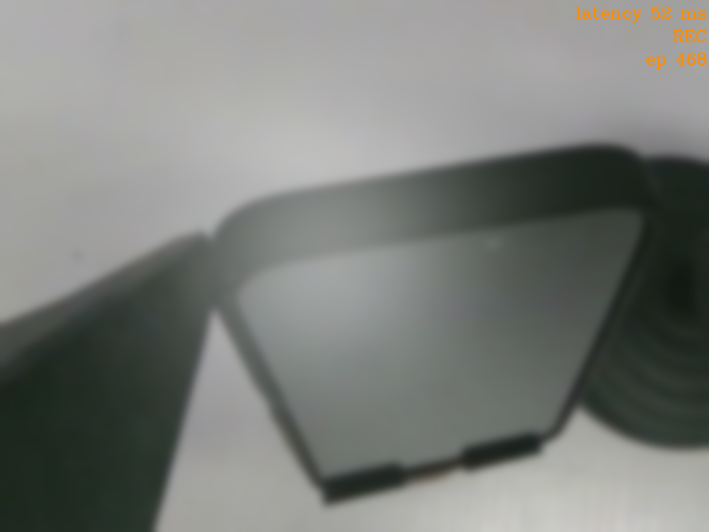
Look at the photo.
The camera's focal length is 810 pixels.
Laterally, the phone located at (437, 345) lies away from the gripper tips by 3 mm to the left.
